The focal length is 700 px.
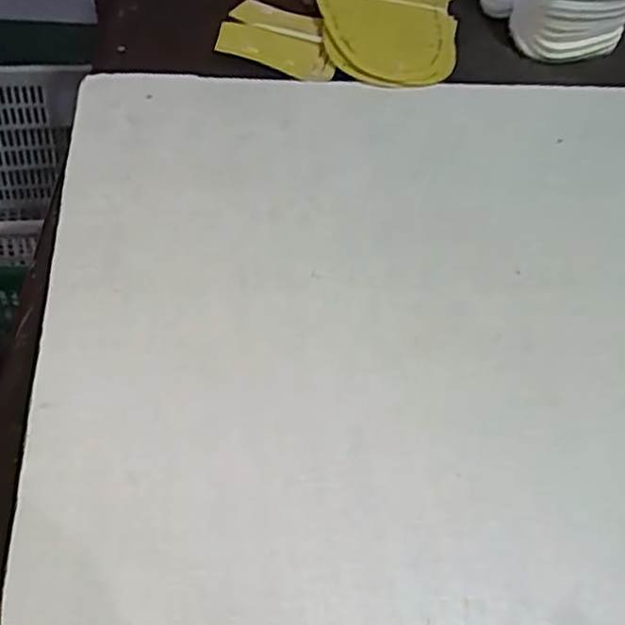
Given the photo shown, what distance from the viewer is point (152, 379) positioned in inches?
11.84

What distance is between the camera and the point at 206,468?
0.902 feet

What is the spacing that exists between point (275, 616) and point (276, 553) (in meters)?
0.02

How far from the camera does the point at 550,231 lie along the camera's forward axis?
16.00 inches

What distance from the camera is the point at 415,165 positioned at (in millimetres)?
433

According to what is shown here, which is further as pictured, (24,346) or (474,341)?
(474,341)

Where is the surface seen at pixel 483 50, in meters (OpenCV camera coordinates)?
(0.126, -0.195, 0.549)

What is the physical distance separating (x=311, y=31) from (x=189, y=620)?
1.393ft

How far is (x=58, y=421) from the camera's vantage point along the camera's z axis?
276 mm

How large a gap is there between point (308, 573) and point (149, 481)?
0.07m

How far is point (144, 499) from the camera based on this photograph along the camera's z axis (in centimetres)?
26.0

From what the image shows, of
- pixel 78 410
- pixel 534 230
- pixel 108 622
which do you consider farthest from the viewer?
pixel 534 230

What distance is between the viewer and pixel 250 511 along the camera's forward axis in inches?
10.40

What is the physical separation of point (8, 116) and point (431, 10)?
1.02 meters

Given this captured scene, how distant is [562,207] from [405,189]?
92 millimetres

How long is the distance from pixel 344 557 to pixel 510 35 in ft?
1.49

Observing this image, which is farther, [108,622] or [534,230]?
[534,230]

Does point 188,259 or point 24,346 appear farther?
point 188,259

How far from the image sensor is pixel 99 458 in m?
0.27

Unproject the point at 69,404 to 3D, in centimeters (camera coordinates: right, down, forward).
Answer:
(-10.1, 3.8, 28.2)

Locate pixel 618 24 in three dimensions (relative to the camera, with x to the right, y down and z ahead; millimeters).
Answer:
(231, -217, 567)

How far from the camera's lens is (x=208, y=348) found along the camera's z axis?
12.48 inches

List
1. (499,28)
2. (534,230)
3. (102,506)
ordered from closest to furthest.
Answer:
(102,506) < (534,230) < (499,28)
